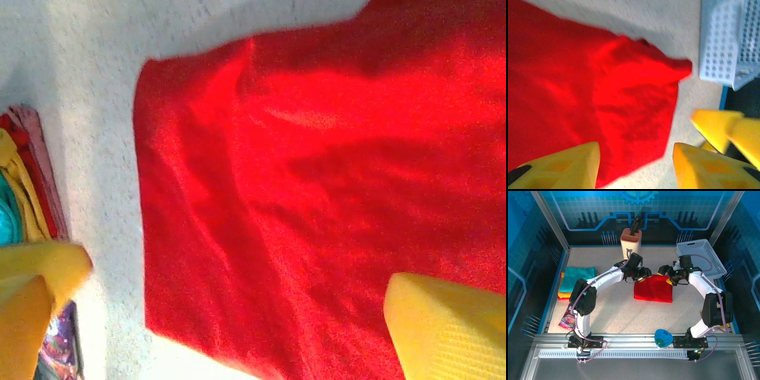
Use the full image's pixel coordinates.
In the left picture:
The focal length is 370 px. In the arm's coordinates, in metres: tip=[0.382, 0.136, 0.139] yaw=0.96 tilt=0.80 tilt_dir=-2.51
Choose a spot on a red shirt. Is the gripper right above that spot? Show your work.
Red shirt: at (334, 190)
Where the gripper would land: (368, 200)
Offset right in the image ≈ -0.016 m
Offset up in the image ≈ 0.001 m
Image right, in the arm's axes = (cos(yaw), sin(yaw)) = (cos(0.96), sin(0.96)) = (0.574, 0.819)
Image up, in the arm's axes = (-sin(yaw), cos(yaw)) = (-0.819, 0.574)
Move = offset right · image right + offset up · image up = -0.016 · (0.574, 0.819) + 0.001 · (-0.819, 0.574) = (-0.010, -0.013) m
New position = tip + move = (0.382, 0.136) + (-0.010, -0.013) = (0.372, 0.123) m
Distance to move = √((-0.010)² + (-0.013)²) = 0.016 m
Lined up (within 0.02 m)? 0.016 < 0.02, so yes
